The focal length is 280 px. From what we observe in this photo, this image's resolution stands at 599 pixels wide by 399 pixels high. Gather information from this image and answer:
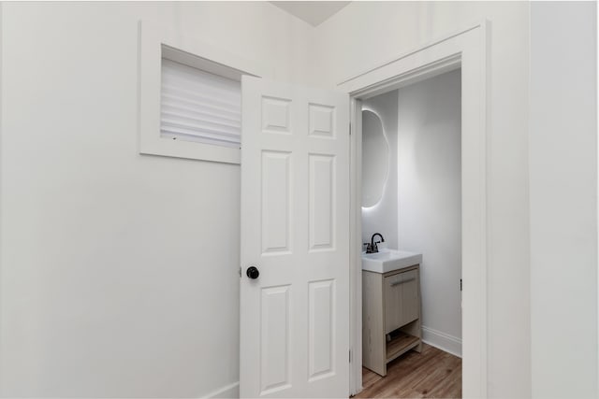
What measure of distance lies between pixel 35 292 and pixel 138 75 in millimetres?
1100

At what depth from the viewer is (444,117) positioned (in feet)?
8.56

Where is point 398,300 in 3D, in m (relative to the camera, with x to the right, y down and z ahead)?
(0.81, 0.83, 2.33)

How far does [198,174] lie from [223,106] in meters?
0.52

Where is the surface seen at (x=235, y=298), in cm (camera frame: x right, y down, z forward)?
(-40, 63, 179)

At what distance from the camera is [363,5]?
6.11 feet

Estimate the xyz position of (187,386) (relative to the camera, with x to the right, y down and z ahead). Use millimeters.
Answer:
(-632, 1058, 1600)

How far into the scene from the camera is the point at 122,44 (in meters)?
1.40

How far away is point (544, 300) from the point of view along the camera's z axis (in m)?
0.41

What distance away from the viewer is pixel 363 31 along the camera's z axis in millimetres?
1860

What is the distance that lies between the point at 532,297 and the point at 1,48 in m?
1.85

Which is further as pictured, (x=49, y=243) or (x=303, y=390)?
(x=303, y=390)

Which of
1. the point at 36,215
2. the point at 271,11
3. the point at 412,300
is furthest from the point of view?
the point at 412,300

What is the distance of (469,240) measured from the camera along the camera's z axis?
136 cm

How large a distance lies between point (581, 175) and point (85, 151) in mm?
1664

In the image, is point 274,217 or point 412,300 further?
point 412,300

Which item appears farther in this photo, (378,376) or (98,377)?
(378,376)

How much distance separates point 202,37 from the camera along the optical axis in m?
1.67

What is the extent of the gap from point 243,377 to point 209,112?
5.25 feet

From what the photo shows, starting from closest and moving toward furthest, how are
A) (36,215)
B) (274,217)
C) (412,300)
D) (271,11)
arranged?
(36,215), (274,217), (271,11), (412,300)

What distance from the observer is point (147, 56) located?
1.46m

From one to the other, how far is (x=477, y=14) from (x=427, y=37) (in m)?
0.24

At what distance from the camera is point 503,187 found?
1.27 meters
